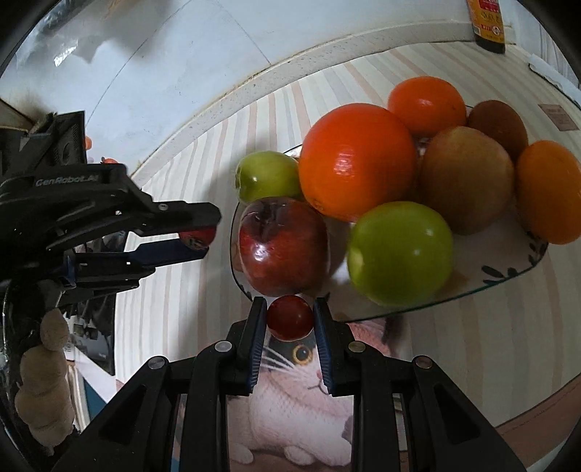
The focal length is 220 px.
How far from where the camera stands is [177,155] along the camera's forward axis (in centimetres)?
41.3

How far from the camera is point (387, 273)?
0.091 meters

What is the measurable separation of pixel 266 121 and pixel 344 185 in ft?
0.780

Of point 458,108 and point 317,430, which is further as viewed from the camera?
point 317,430

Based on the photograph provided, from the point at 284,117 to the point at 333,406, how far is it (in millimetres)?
327

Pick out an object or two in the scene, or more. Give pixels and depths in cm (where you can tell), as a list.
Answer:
- glass plate (478, 257)
- red apple (283, 247): 11.5 cm

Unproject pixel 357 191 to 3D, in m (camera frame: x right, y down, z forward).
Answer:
(0.036, -0.029, 0.113)

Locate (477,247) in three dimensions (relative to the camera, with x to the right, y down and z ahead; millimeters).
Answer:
(122, 0, 108)

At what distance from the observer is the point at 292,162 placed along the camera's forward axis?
160 millimetres

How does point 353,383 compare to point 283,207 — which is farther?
point 283,207

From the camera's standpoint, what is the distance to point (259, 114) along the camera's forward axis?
0.308 meters

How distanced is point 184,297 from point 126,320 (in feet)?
0.644

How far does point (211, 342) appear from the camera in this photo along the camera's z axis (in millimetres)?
201

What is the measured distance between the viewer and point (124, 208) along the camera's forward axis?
0.089 meters

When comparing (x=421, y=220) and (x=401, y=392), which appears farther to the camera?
(x=421, y=220)

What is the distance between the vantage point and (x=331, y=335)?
8.3 cm

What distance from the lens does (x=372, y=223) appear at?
0.096 metres

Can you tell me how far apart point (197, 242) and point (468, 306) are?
188mm
